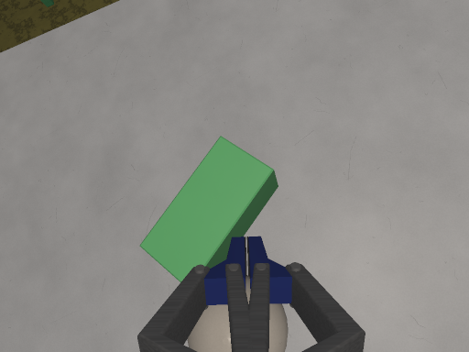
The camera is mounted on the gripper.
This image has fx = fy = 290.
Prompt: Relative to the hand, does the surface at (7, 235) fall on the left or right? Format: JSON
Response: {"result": "left"}

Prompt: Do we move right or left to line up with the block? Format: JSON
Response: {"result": "left"}

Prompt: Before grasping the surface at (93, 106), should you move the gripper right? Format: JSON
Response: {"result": false}

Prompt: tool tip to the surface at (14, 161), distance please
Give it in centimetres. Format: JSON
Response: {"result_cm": 24.0}

